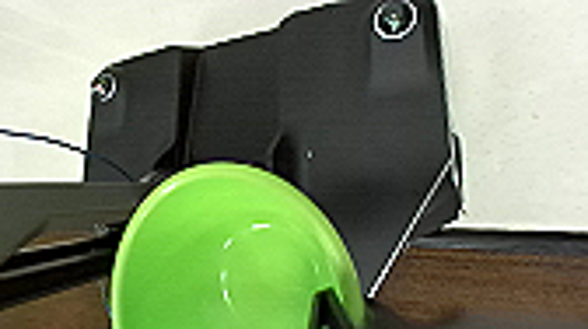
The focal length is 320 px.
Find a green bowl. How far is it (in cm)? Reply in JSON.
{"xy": [232, 250], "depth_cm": 17.5}
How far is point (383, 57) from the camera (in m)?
0.42
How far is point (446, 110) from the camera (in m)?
0.39
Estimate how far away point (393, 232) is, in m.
0.38
